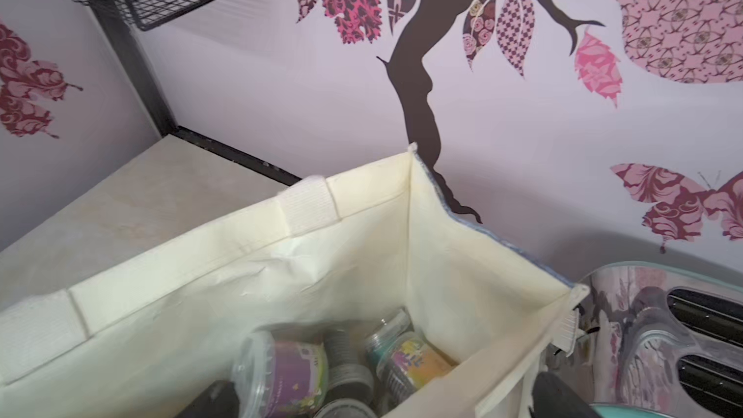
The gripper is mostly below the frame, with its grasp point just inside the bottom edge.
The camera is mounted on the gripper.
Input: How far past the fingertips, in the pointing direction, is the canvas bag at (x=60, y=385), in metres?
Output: 0.069
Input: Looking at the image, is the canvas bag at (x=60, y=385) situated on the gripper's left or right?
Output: left
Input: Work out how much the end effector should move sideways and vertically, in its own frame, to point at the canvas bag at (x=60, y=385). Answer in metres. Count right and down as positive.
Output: [-0.197, 0.090]
